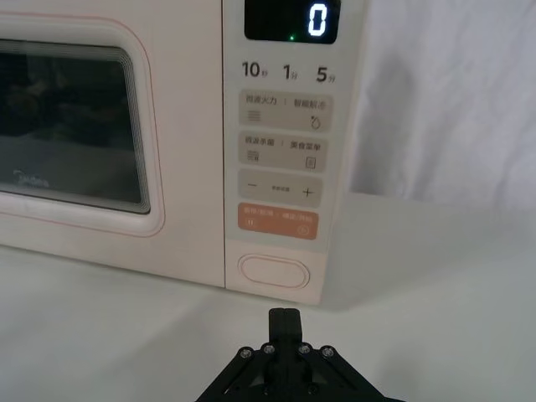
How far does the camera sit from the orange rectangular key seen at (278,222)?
The depth is 241 mm.

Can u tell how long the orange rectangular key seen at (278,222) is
My estimate is 59 mm.

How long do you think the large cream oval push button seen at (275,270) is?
It's 57 mm long.

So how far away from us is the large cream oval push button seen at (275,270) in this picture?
About 263 mm.

